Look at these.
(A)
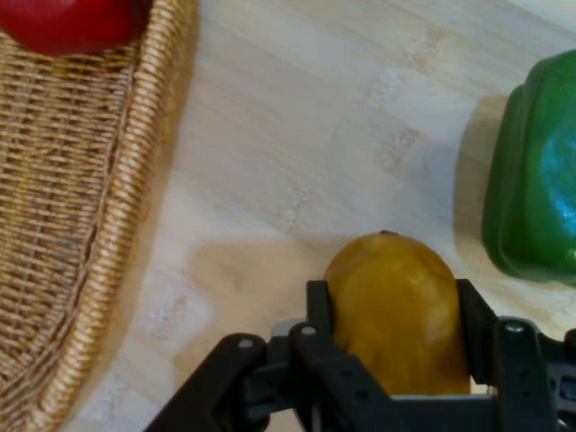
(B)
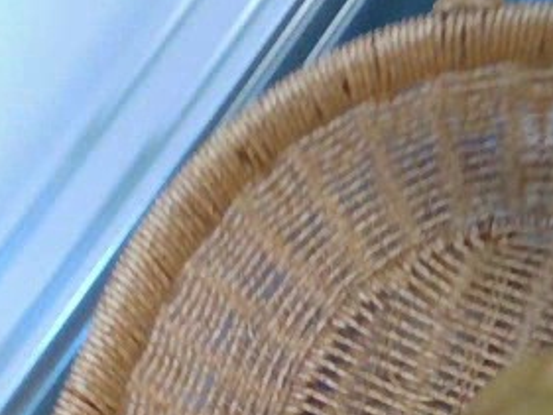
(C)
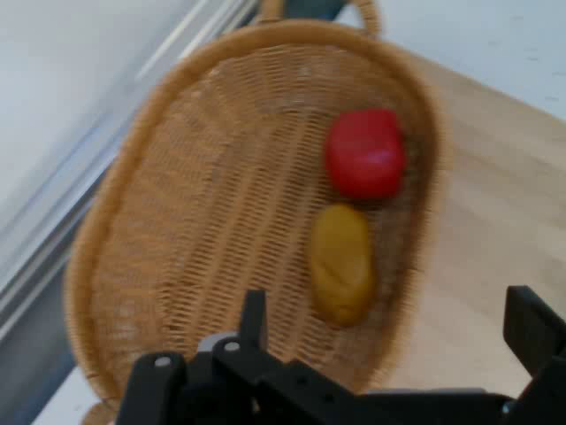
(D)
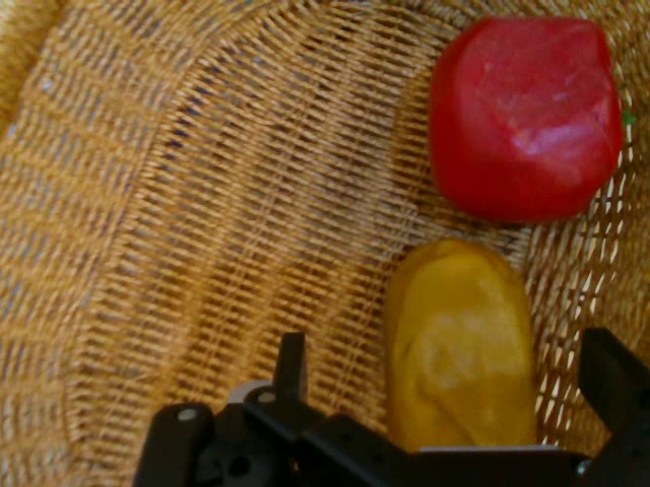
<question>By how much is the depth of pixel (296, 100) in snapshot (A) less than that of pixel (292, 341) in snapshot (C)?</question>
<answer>6.8in</answer>
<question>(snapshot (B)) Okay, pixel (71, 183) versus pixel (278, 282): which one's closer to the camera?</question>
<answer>Pixel (278, 282)</answer>
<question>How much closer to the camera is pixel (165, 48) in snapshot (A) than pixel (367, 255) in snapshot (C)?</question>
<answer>6.7in</answer>
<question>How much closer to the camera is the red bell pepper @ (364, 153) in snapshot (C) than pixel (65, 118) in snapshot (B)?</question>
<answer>4.2in</answer>
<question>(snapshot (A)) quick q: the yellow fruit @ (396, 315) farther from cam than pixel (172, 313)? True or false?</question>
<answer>False</answer>
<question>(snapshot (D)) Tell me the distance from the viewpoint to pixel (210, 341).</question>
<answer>Approximately 10.7in</answer>
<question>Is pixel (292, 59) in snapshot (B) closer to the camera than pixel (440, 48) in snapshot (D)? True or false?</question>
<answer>False</answer>
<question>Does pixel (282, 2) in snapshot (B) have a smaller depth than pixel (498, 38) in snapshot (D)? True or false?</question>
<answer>False</answer>
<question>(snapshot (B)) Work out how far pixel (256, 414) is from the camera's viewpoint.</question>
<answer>Approximately 16.2in</answer>
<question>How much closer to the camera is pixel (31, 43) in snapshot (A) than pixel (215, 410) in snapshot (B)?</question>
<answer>7.2in</answer>
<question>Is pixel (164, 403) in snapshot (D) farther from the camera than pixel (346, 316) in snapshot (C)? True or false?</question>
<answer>False</answer>
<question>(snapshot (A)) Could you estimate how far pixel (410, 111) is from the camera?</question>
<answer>Approximately 9.8in</answer>
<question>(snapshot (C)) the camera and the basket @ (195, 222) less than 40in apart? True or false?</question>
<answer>True</answer>
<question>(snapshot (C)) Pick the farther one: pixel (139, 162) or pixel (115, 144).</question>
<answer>Pixel (115, 144)</answer>
